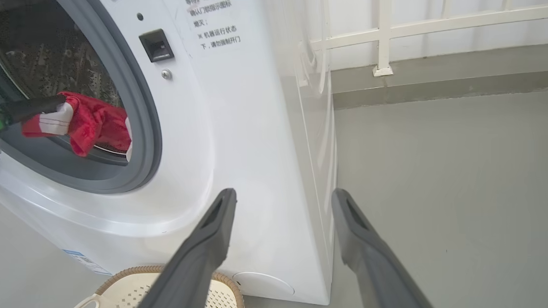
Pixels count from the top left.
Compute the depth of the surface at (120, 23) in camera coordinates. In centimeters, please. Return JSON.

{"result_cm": 19.6}

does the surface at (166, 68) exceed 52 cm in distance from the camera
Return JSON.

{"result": false}

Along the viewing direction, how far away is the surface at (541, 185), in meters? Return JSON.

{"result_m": 0.532}

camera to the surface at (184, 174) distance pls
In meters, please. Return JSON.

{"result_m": 0.290}

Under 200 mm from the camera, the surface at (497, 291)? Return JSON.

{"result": false}

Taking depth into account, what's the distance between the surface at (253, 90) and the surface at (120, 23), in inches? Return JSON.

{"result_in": 4.7}

